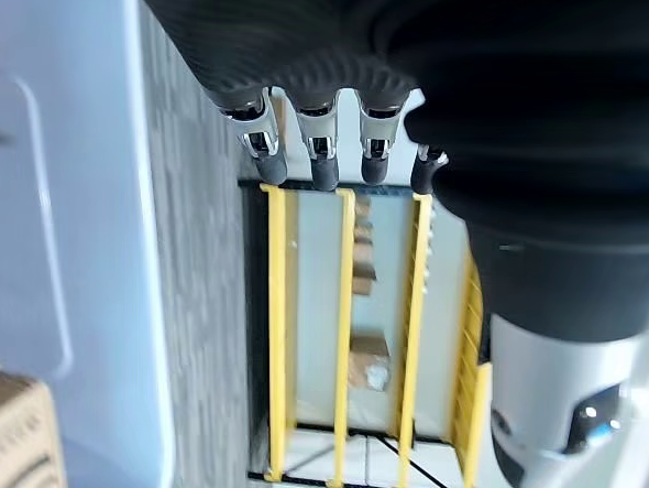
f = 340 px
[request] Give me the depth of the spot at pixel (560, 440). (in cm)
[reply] It's about 6.0 centimeters away.
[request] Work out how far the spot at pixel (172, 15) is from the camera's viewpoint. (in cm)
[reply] Approximately 7.4 centimeters.
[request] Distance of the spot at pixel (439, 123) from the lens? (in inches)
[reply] Approximately 2.4 inches.
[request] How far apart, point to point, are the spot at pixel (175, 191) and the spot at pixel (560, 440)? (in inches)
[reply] Estimated: 39.6 inches.
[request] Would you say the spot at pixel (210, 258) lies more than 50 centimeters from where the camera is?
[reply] yes
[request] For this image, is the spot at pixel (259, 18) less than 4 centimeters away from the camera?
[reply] no
